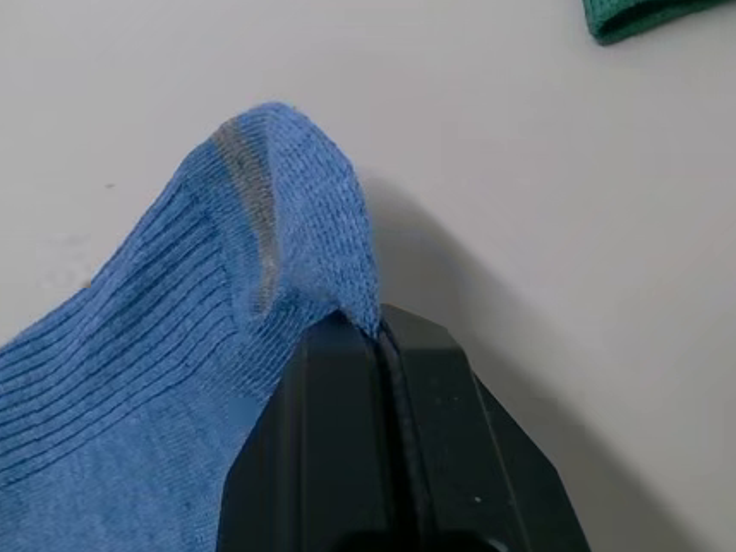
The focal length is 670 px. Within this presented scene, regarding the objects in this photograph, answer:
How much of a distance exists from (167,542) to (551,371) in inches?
2.95

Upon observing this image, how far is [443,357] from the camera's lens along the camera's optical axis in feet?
0.248

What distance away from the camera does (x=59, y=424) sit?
135 mm

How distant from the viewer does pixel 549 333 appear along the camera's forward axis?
0.408ft

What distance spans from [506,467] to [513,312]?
0.064m

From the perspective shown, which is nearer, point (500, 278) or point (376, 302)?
point (376, 302)

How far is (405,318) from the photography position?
0.087 meters

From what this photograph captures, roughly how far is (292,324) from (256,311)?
0.013 m

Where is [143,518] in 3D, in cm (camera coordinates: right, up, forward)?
(-4.2, -4.5, 12.2)

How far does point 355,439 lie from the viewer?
65 mm

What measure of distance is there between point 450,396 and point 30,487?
106mm

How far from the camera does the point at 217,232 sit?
0.422 feet

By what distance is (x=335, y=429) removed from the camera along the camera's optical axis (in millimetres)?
66

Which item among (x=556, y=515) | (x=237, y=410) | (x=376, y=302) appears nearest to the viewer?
(x=556, y=515)

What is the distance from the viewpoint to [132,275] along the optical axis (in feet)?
0.434

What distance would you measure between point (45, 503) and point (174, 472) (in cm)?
3.2

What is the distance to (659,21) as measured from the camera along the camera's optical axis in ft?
0.477

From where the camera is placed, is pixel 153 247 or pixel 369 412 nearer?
pixel 369 412

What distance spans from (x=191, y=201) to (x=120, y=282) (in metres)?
0.023

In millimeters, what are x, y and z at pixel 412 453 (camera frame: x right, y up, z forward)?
(4, -17, 65)

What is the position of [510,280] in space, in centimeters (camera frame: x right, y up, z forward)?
(2.7, -0.1, 13.1)

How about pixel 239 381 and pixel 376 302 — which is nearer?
pixel 376 302

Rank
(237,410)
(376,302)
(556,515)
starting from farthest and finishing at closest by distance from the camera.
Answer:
(237,410) → (376,302) → (556,515)
